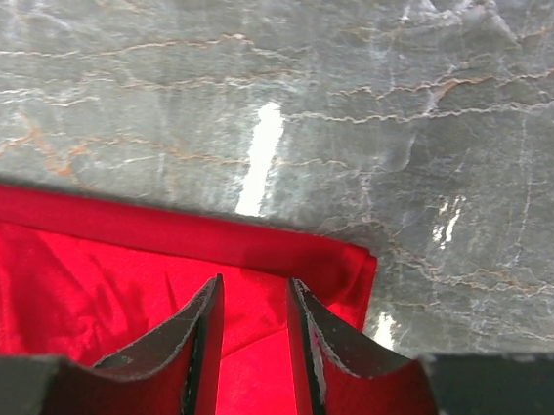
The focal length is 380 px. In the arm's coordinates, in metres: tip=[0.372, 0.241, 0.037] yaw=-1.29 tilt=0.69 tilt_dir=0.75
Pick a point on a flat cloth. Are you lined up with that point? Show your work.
Flat cloth: pixel (96, 283)
Where the gripper would land if lowered straight down: (273, 269)
Error right in the image ≈ -0.103 m
Error up in the image ≈ -0.021 m
Image right, in the arm's axes = (cos(yaw), sin(yaw)) = (cos(-1.29), sin(-1.29)) = (0.277, -0.961)
Image up, in the arm's axes = (-sin(yaw), cos(yaw)) = (0.961, 0.277)
Move = error right × image right + error up × image up = -0.103 × (0.277, -0.961) + (-0.021) × (0.961, 0.277) = (-0.049, 0.093) m
Target = tip + move = (0.372, 0.241) + (-0.049, 0.093) = (0.323, 0.334) m
Distance to move = √((-0.049)² + 0.093²) = 0.105 m
Lined up (within 0.02 m)? 0.105 ≥ 0.02, so no
